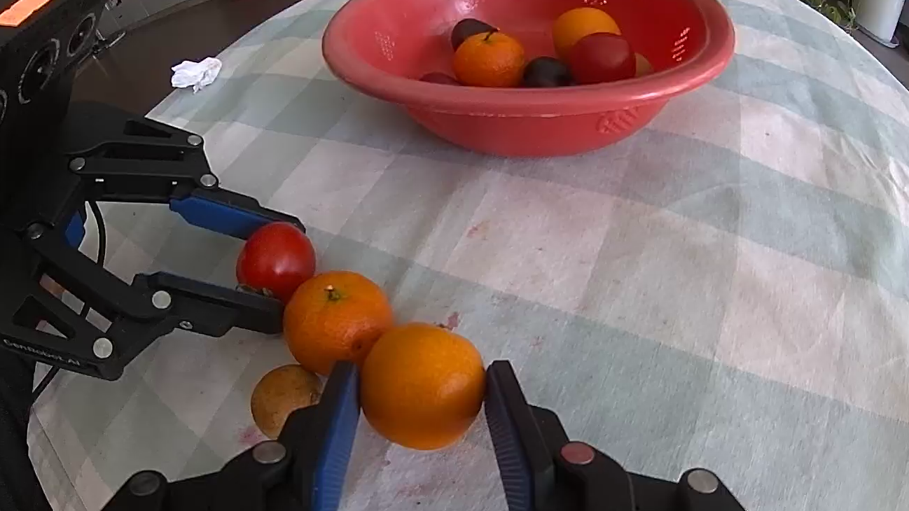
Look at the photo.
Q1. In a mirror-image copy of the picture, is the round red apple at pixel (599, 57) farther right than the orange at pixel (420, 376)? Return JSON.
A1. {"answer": "no"}

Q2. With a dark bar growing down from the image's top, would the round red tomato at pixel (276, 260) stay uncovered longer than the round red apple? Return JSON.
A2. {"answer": "yes"}

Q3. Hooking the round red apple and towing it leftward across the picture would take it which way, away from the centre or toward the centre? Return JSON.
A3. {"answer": "toward the centre"}

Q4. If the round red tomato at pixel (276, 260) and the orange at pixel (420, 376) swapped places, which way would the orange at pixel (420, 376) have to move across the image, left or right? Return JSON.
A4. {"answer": "left"}

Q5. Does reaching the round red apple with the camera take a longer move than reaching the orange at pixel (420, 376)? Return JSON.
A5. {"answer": "yes"}

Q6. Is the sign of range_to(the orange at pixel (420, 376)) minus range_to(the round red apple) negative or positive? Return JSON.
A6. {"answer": "negative"}

